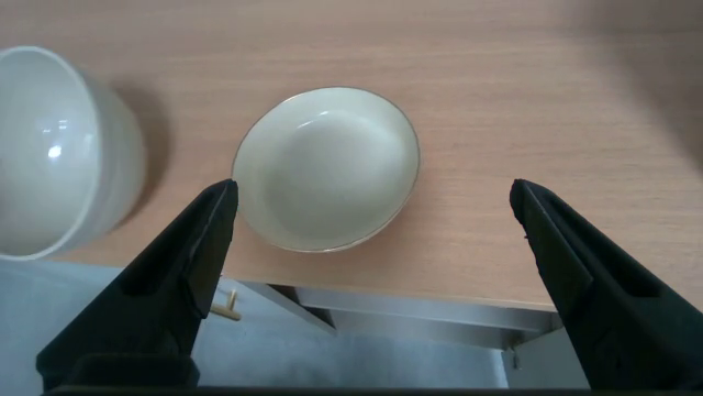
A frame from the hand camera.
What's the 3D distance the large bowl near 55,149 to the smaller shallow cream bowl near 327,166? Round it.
0.25 meters

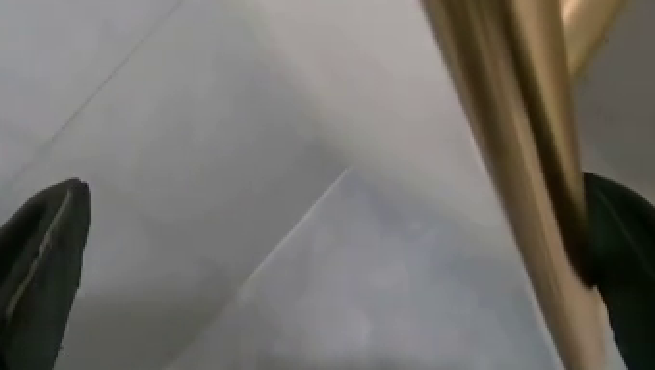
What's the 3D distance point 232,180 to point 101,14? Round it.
0.27 meters

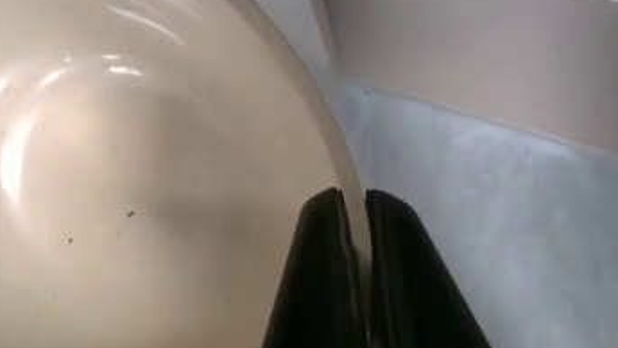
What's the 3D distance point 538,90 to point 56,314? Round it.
0.54 meters

